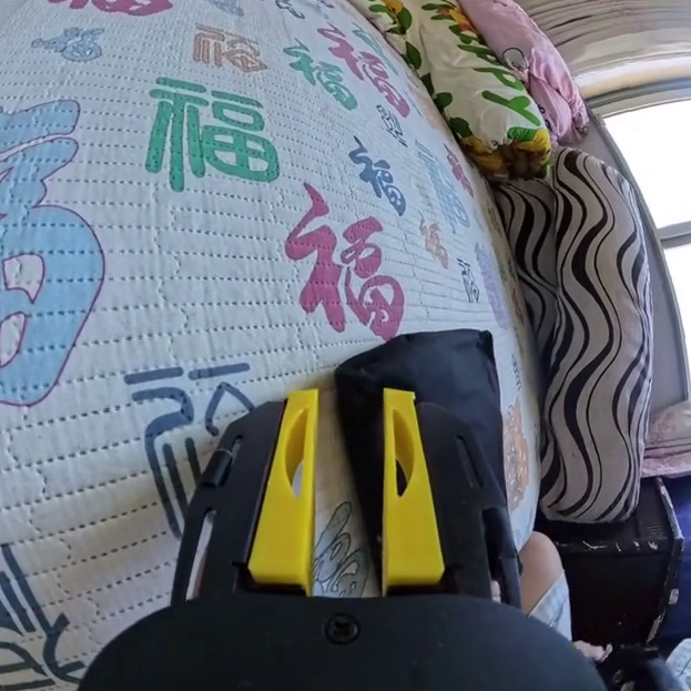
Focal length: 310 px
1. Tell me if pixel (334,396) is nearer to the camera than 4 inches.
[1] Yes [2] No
[2]
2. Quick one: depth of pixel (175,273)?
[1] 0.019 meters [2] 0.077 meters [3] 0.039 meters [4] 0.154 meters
[4]
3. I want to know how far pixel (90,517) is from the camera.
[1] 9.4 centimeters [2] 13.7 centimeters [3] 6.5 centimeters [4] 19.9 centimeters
[1]
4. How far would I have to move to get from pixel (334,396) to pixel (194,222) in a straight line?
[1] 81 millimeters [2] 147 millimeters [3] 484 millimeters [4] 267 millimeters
[2]
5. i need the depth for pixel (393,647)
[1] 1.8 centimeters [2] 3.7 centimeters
[2]
